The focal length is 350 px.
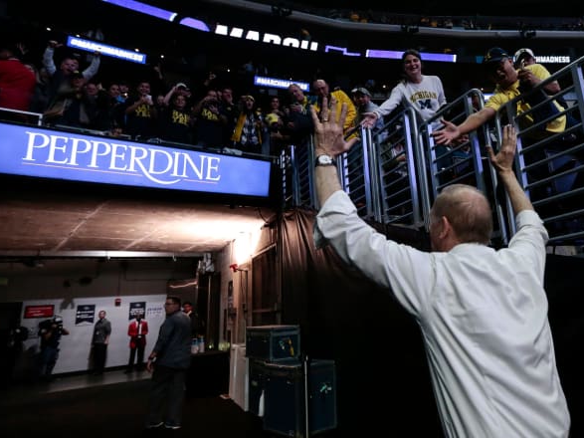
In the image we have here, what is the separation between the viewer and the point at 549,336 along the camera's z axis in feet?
3.53

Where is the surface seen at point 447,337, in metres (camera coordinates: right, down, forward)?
(0.44, 0.34, 1.01)

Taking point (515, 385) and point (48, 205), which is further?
point (48, 205)

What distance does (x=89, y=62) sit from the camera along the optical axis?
10.1 m

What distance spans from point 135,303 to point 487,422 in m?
13.3

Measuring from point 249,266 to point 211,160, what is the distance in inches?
108

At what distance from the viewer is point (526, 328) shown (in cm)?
100

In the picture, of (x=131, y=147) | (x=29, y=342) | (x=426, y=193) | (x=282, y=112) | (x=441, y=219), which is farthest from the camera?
(x=29, y=342)

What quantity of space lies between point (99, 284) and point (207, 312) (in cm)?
542

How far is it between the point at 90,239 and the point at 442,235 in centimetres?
771

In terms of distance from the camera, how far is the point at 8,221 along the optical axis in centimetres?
548

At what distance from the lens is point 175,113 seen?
5.94m

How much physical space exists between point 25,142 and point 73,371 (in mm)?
10190

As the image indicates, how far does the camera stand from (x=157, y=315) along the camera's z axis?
1276 centimetres

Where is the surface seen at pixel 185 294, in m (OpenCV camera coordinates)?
(-3.92, 2.76, 12.97)

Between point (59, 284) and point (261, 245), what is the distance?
912cm

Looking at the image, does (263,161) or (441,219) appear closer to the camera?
(441,219)

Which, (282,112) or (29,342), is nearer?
(282,112)

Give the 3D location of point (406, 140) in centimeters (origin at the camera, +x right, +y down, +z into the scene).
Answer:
(112, -77, 349)

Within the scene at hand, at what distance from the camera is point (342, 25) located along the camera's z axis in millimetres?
13760

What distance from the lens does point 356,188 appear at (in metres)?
4.15

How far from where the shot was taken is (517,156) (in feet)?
8.14

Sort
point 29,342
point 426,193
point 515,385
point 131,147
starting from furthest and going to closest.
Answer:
point 29,342
point 131,147
point 426,193
point 515,385
